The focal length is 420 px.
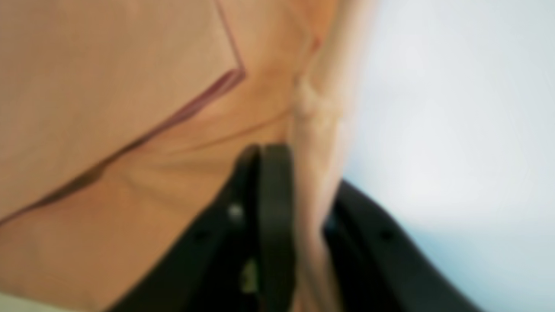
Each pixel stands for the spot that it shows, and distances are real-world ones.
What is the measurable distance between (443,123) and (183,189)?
3.42 inches

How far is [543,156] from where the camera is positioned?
0.122m

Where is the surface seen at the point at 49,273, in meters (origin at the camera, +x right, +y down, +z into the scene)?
(-0.081, 0.042, 0.149)

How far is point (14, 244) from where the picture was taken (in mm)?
154

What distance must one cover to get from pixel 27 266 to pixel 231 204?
0.335 ft

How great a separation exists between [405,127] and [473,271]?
0.049 m

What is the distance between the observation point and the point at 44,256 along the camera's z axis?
151mm

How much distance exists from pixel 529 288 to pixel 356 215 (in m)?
0.067

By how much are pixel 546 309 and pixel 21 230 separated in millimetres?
177

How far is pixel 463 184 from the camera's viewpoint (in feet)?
0.415

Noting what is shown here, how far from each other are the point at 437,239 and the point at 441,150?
0.092 feet

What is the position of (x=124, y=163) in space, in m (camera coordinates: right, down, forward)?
(-0.053, 0.003, 0.148)

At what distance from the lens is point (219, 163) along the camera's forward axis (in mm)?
138

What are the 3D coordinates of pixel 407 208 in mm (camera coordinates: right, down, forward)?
(41, 17, 130)

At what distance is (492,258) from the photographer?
12.0 cm

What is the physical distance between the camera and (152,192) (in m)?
0.144

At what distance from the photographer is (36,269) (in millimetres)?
151

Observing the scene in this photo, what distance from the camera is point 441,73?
5.30 inches
